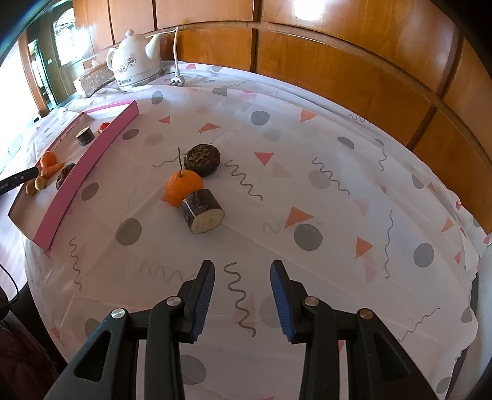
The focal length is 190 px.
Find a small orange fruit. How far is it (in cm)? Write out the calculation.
Pixel: (183, 182)
Edges: (165, 198), (197, 173)
Apparent span = √((197 − 165)² + (198 − 173)²) = 41 px
Actual span ≈ 4.0 cm
Distance from the camera = focal length × actual span / apparent span = 190 × 4.0 / 41 = 18.5 cm
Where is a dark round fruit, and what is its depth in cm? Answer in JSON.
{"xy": [202, 160], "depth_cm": 20.6}
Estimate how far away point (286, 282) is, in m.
0.092
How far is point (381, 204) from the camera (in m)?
0.189
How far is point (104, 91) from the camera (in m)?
0.417
